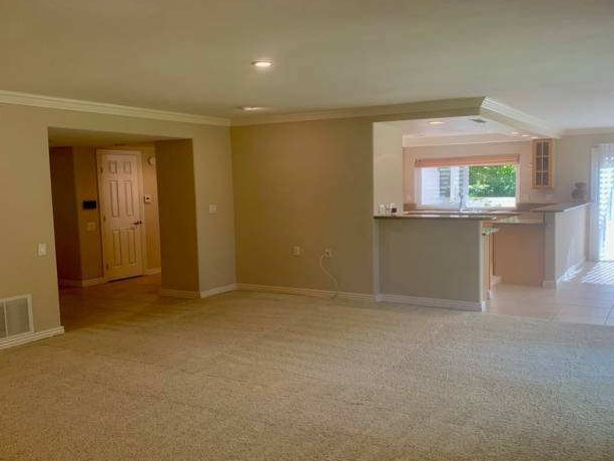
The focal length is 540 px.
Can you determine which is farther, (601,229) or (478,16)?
(601,229)

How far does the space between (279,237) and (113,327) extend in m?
2.36

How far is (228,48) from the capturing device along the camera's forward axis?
11.1 feet

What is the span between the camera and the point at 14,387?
3.98 meters

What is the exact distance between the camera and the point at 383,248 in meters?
6.49

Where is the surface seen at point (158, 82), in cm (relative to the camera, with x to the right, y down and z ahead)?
(-122, -122, 449)

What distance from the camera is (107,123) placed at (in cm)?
576

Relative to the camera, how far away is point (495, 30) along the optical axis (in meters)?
3.06

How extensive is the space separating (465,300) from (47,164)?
14.9 ft

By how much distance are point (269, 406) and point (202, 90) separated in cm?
287

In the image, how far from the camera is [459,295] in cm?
601

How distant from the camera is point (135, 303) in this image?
22.3ft

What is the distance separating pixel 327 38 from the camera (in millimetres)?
3183

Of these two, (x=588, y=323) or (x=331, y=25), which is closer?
(x=331, y=25)

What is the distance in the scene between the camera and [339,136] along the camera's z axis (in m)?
6.51

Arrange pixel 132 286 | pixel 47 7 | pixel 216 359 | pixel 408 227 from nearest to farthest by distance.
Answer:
pixel 47 7
pixel 216 359
pixel 408 227
pixel 132 286

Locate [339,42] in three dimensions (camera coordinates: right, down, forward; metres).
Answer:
(0.20, -1.14, 3.28)

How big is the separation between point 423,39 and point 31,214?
3.94m

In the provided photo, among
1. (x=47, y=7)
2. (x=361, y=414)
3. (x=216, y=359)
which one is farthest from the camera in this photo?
(x=216, y=359)

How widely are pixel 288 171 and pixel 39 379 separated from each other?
3789mm

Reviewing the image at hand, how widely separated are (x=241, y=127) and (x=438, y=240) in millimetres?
2968

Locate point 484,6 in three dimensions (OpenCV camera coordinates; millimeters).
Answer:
(873, -1101, 2629)
